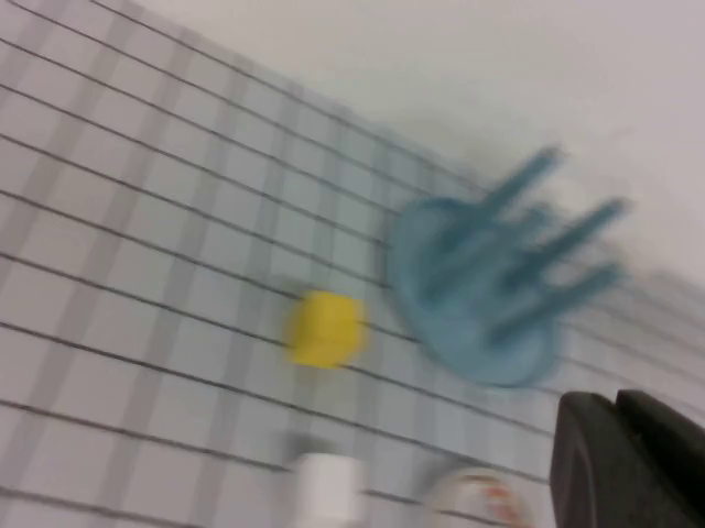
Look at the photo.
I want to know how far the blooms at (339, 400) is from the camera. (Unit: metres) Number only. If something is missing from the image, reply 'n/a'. n/a
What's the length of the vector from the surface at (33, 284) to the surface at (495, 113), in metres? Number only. 0.471
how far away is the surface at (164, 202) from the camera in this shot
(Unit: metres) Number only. 0.507
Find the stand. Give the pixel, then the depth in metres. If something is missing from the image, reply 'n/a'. (484, 298), 0.626 m
